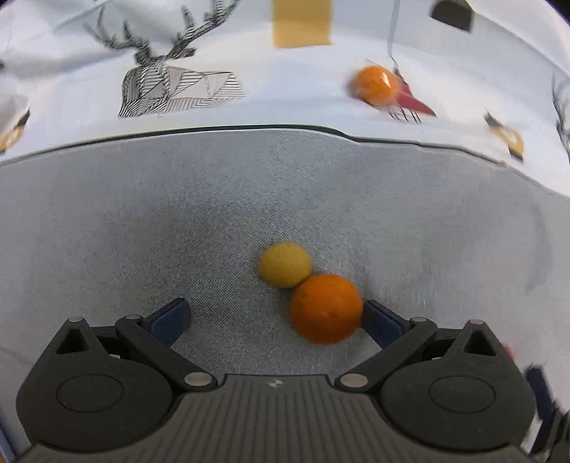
The range from the camera to the orange @ (326, 308) is 4.8 inches.
The small yellow fruit @ (284, 264) appears at a camera distance of 5.3 inches.
The distance from the camera to pixel (367, 438) is 1.6 inches.
